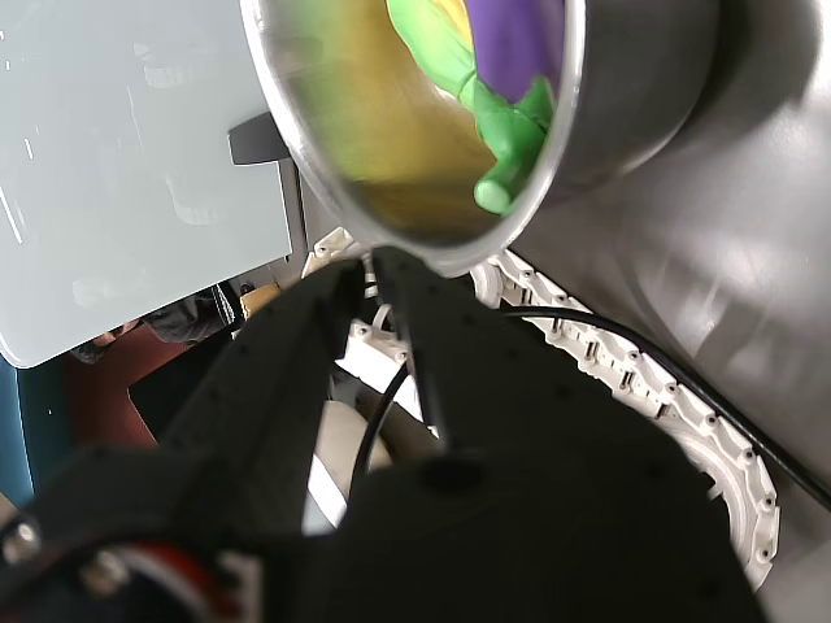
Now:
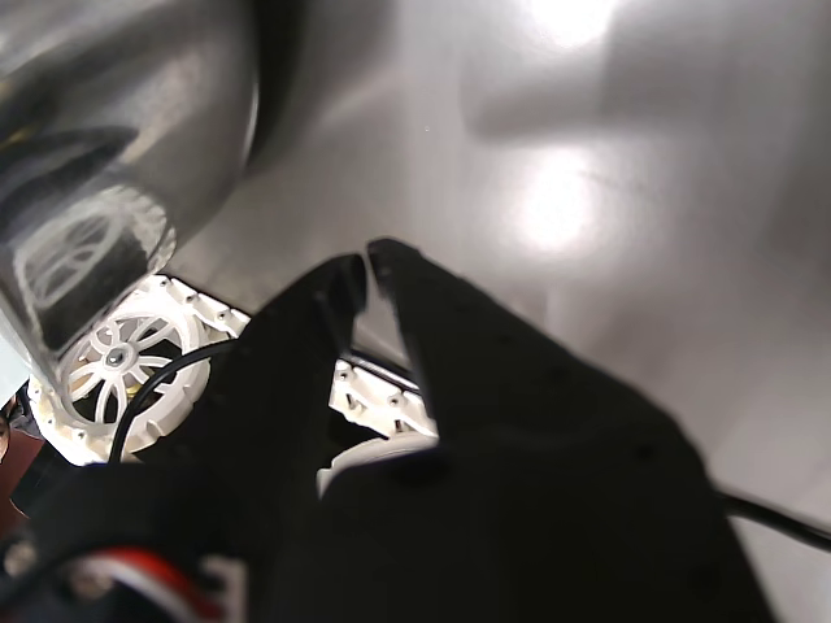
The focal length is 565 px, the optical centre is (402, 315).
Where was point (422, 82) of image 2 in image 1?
[811, 147]
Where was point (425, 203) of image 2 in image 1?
[778, 232]
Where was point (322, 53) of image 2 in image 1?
[745, 97]
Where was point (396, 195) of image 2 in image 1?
[759, 219]
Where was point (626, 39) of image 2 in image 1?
out of view
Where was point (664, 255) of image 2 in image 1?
out of view
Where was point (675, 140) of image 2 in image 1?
out of view
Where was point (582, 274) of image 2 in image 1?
out of view
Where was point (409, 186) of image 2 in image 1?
[772, 216]
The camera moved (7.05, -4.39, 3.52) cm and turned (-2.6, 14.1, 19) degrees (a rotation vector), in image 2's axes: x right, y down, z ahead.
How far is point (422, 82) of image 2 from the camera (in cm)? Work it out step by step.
Same point in image 1: (811, 147)
Lens distortion: too large to triangulate
Depth ≈ 12.5 cm
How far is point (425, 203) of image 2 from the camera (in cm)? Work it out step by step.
Same point in image 1: (778, 232)
Lens distortion: too large to triangulate
Depth ≈ 15.3 cm
